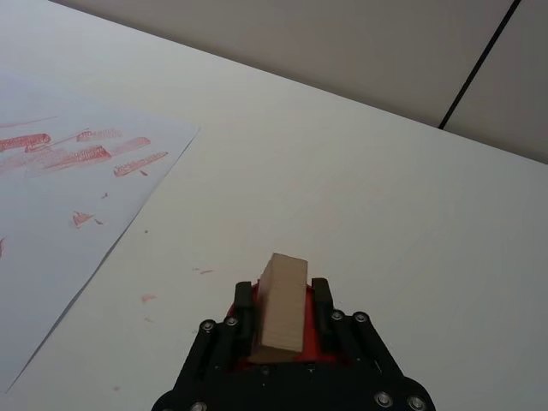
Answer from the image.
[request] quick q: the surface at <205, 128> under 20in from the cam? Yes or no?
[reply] yes
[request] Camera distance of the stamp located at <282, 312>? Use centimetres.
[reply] 14.3
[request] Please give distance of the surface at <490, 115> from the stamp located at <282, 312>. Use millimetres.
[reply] 314
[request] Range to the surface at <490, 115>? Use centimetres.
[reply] 33.2
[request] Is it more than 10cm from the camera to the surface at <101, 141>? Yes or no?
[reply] yes
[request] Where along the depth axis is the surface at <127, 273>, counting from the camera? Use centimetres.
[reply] 20.1
